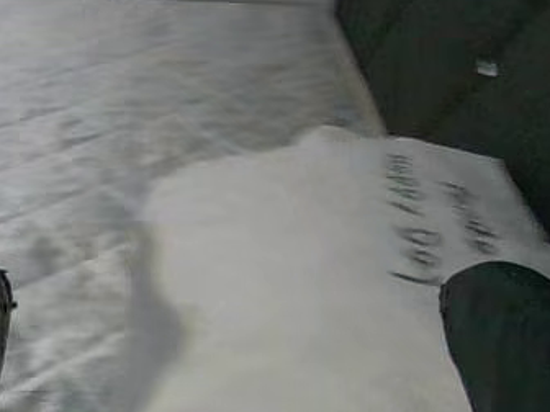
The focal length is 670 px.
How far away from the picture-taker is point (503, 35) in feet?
2.083

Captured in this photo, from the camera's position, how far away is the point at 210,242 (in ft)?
1.539

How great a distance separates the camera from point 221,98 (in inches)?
37.83

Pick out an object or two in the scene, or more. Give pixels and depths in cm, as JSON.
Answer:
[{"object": "white pillow", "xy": [339, 396], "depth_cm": 33.2}]

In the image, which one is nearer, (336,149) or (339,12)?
(336,149)

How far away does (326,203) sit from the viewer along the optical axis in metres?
0.467

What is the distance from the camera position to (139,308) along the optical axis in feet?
1.533

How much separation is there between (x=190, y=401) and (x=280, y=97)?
2.243 ft

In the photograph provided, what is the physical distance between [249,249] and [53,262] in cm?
27.7

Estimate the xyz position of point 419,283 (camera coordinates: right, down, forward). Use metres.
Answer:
(0.081, 0.045, 0.392)

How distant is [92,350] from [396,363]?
305 mm

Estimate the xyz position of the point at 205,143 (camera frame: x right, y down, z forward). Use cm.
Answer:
(-9.0, -8.0, 85.9)

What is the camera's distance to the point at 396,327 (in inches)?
14.30

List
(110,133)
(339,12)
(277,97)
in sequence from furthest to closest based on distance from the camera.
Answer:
(339,12) > (277,97) > (110,133)

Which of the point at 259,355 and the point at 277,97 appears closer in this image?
the point at 259,355

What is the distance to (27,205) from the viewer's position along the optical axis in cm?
70.0

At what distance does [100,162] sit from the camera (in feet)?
2.585

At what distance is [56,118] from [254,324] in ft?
1.904
